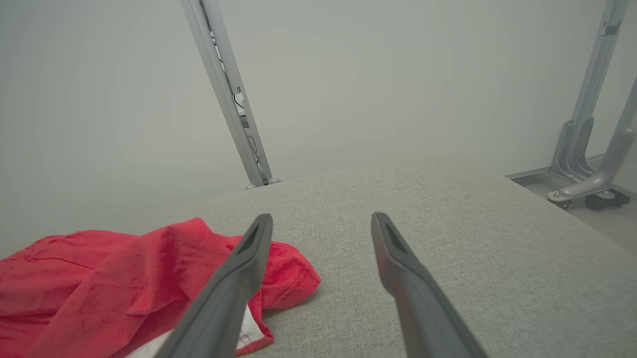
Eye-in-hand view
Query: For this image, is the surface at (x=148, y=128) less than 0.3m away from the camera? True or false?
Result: False.
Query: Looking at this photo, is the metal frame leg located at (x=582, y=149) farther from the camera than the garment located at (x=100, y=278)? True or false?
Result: True.
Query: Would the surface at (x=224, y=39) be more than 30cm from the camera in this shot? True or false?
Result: True.
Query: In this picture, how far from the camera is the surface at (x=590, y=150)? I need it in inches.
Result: Roughly 31.8in from the viewpoint.
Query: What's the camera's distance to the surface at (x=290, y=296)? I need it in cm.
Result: Roughly 19.8cm from the viewpoint.
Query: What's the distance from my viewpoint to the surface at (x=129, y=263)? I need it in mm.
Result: Somewhere near 164mm.
